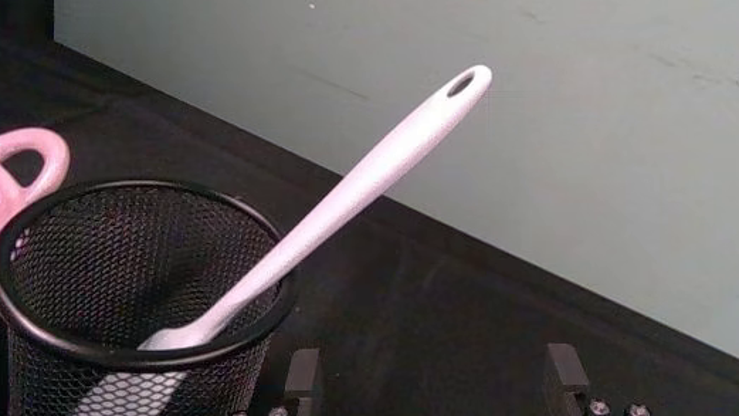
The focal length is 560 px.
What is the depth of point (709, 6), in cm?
60.4
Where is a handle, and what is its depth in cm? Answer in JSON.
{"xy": [434, 118], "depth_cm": 17.1}
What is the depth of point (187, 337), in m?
0.190
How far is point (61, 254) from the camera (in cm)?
19.1
